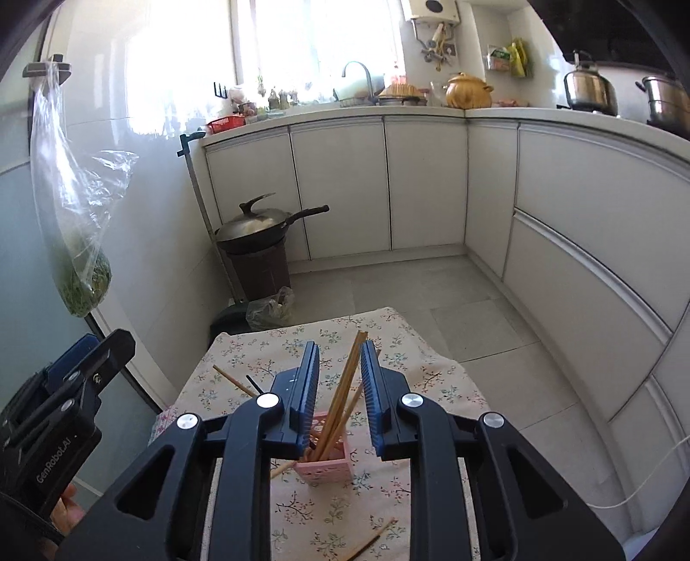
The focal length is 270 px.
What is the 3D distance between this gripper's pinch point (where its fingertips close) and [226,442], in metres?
0.077

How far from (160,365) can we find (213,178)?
2.735ft

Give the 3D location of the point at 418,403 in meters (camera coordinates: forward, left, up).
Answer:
(0.077, -0.025, -0.038)

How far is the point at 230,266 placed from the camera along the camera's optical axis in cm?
107.2

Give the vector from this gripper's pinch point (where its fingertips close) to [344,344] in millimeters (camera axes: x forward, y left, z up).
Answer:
(418, -7, -87)

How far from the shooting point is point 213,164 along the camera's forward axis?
39.70 inches

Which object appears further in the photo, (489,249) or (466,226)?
(466,226)

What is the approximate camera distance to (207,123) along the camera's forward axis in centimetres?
98.9

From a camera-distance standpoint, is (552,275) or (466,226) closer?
(552,275)

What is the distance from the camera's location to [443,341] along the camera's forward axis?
2.846 feet

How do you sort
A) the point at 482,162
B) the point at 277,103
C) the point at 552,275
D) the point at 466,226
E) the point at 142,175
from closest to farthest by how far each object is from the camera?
1. the point at 142,175
2. the point at 552,275
3. the point at 482,162
4. the point at 466,226
5. the point at 277,103

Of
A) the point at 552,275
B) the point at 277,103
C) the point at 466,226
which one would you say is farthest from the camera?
the point at 277,103

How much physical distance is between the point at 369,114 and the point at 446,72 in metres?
0.901

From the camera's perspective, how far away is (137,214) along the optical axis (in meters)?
0.567

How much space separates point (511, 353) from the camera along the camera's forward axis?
0.759 meters

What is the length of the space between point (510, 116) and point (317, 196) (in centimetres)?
86.7

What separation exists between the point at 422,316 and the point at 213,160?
44.12 inches

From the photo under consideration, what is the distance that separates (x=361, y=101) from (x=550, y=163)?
107.8 cm

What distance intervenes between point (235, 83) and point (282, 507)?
202.7 cm

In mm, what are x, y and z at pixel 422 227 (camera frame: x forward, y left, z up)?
(1243, -401, 283)

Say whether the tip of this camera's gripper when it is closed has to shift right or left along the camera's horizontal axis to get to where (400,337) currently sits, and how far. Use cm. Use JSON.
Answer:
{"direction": "right", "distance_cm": 12.5}

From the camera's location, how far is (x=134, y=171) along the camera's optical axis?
0.533m

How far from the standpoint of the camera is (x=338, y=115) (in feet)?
3.080

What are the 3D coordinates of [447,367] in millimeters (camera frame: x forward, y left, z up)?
(467, -207, -158)

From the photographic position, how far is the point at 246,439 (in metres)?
0.062

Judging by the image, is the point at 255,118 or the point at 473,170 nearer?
the point at 473,170

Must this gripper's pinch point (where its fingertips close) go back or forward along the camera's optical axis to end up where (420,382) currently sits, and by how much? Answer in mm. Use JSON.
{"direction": "forward", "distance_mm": 319}
